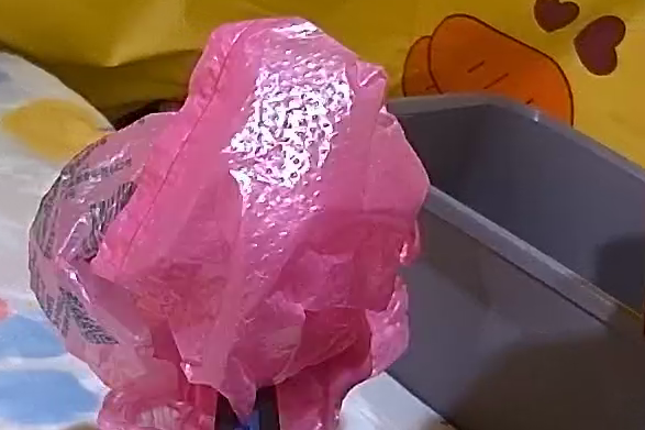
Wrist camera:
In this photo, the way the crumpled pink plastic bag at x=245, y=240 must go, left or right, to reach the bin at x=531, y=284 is right.
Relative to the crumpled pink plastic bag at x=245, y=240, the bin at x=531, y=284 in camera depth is farther.
